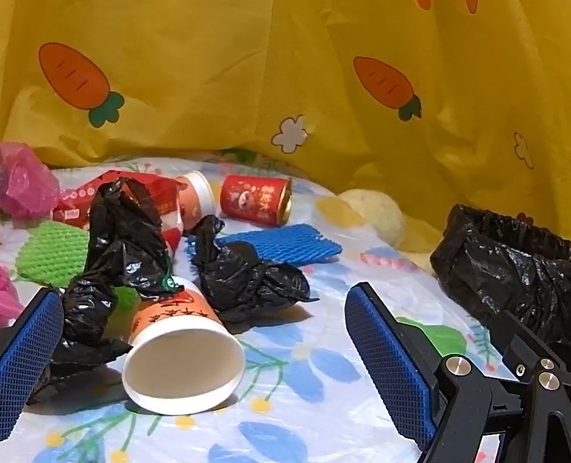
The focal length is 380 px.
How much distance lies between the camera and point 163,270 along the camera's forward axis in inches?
9.22

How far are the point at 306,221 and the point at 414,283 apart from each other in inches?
6.76

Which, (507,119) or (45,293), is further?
(507,119)

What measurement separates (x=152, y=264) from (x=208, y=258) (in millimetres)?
50

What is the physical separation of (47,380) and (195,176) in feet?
0.980

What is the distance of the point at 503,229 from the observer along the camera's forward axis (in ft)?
1.697

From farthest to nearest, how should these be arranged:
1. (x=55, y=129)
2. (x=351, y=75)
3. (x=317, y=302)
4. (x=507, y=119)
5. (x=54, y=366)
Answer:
(x=351, y=75) > (x=507, y=119) > (x=55, y=129) > (x=317, y=302) > (x=54, y=366)

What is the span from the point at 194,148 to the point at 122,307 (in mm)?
378

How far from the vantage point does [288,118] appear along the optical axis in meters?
0.563

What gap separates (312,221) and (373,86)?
33.5 cm

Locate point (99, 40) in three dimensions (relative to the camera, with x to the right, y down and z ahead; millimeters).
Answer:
(-272, -290, 454)

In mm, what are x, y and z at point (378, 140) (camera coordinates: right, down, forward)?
(195, -180, 729)

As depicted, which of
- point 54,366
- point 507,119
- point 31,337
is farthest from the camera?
point 507,119

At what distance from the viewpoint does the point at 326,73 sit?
626mm

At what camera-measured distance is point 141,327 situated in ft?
0.657

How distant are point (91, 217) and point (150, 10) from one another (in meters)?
0.382

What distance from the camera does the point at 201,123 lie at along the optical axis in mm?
532

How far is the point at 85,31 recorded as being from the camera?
43.9 cm

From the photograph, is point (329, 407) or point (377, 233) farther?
point (377, 233)

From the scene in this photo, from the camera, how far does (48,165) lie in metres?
0.467

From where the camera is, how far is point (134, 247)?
229 mm

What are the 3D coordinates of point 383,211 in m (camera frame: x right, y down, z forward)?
(0.162, -0.030, 0.595)

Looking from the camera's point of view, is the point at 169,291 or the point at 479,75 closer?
the point at 169,291
